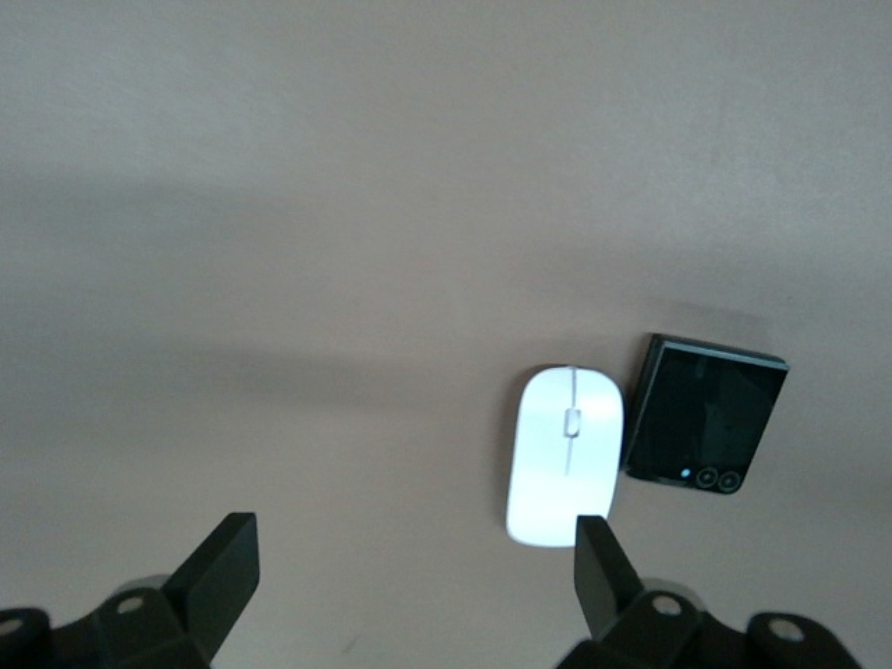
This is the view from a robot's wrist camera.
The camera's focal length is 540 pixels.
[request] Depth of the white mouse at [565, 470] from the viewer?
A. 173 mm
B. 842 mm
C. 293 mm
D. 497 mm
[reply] C
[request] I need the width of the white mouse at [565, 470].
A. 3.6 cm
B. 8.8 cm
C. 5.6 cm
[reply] C
